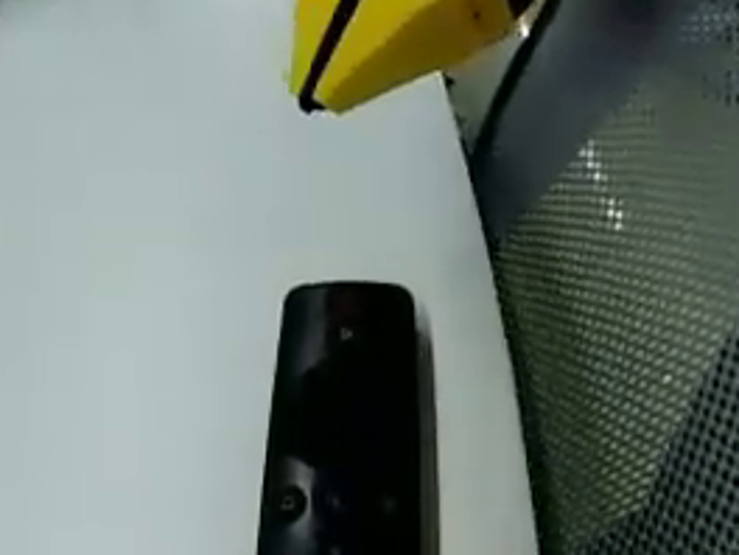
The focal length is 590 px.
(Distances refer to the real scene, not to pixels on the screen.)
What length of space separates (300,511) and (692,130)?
15.3cm

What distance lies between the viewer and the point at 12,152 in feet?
0.833

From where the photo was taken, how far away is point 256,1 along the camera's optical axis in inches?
14.10

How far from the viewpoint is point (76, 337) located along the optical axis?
0.578 feet

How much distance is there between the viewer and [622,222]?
17.7cm

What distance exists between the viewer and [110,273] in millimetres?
194

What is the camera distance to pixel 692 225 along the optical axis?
0.505 ft

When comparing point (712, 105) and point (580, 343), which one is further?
point (580, 343)

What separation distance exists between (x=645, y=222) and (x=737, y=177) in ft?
0.114

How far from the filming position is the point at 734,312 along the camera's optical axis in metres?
0.138

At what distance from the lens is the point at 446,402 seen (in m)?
0.161

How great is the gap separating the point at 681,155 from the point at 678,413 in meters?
0.076

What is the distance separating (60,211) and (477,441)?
0.183 meters

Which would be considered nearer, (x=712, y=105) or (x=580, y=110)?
(x=712, y=105)

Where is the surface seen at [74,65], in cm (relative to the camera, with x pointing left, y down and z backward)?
(17.1, -13.9, -31.3)

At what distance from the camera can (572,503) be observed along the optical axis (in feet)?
0.527

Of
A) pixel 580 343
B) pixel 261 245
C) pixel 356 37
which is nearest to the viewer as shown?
pixel 356 37

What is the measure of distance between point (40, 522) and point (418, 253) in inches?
5.67

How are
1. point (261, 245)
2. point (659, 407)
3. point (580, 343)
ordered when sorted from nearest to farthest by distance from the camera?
point (659, 407)
point (580, 343)
point (261, 245)

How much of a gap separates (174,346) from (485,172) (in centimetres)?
14.0

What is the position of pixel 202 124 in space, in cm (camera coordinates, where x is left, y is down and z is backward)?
(7.2, -7.1, -25.5)

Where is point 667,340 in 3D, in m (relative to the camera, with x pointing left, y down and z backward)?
(-0.086, 0.014, -0.155)

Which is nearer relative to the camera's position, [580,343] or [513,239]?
[580,343]
